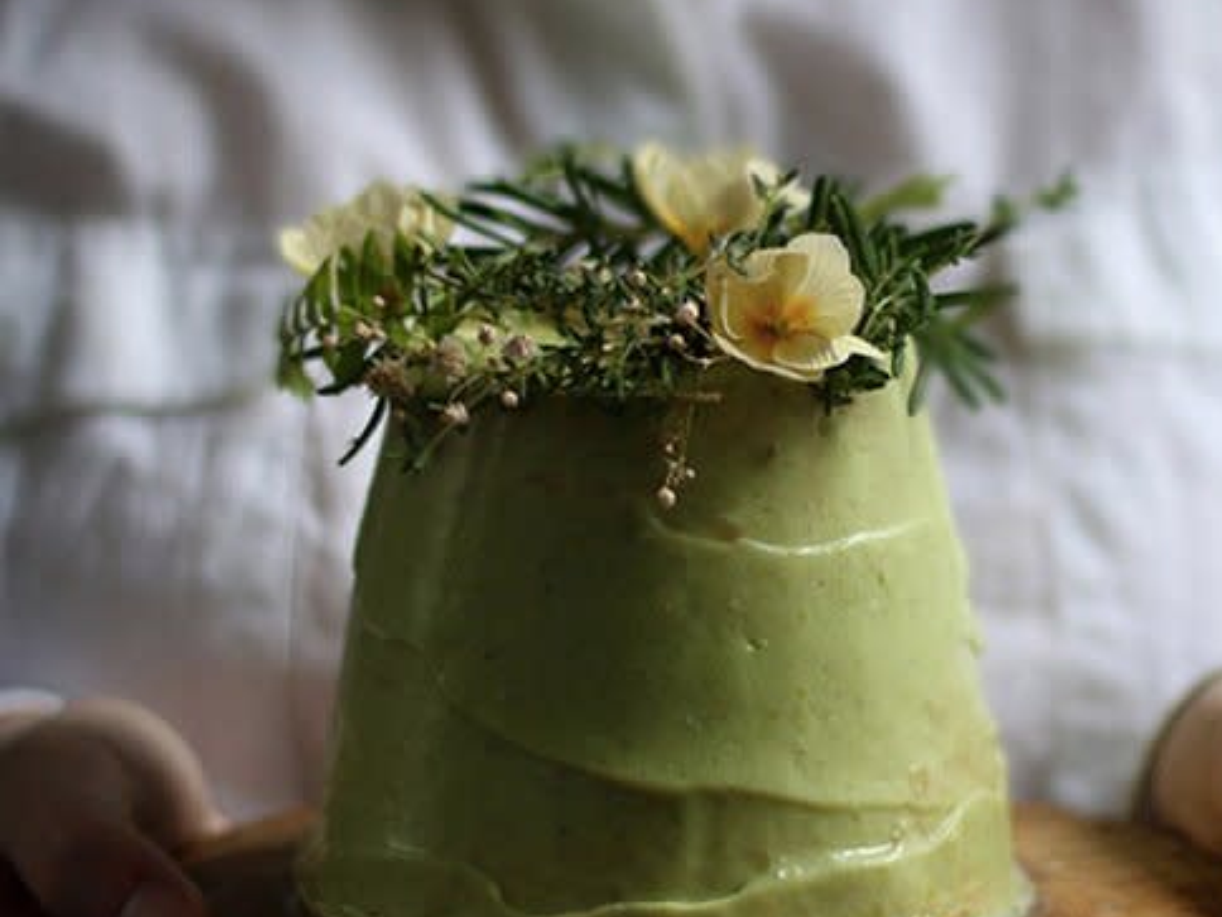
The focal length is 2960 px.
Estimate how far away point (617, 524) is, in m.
0.56
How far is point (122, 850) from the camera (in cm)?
60.4
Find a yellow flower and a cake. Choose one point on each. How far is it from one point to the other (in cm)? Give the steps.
Yellow flower: at (791, 309), depth ~ 54.2 cm
Cake: at (652, 587), depth ~ 55.6 cm
Difference in the image plane ~ 5.7 cm
Depth difference = 55.6 - 54.2 = 1.4 cm
Straight-line distance = sqrt(difference in the image plane**2 + depth difference**2) = sqrt(5.7**2 + 1.4**2) = 5.9 cm
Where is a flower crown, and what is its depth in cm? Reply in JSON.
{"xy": [634, 289], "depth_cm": 55.7}
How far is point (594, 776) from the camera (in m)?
0.55
